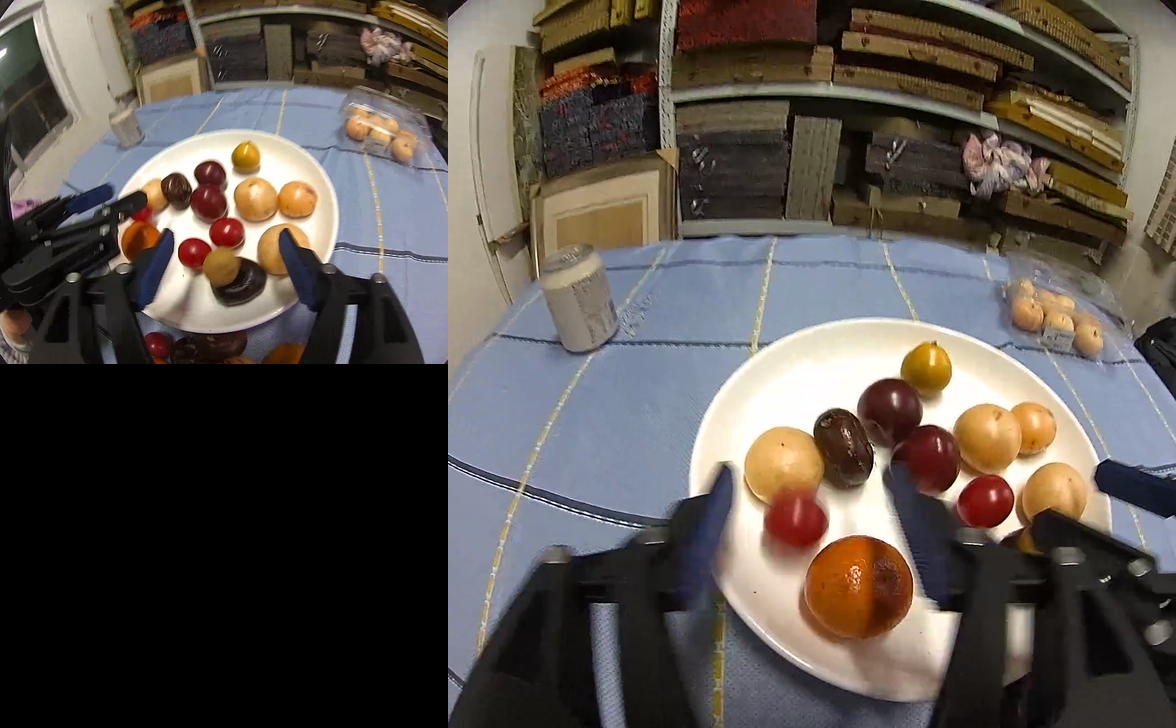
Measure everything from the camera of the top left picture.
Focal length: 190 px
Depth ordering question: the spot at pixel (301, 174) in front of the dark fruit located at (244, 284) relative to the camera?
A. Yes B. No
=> B.
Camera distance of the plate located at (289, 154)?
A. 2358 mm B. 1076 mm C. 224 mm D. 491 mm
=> C.
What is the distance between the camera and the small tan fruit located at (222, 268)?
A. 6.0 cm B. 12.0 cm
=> B.
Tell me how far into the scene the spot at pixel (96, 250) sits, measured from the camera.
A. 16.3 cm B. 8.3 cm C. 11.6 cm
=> B.
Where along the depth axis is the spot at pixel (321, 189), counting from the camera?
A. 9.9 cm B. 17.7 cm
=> B.
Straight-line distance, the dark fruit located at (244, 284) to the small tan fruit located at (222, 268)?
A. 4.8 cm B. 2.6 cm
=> B.
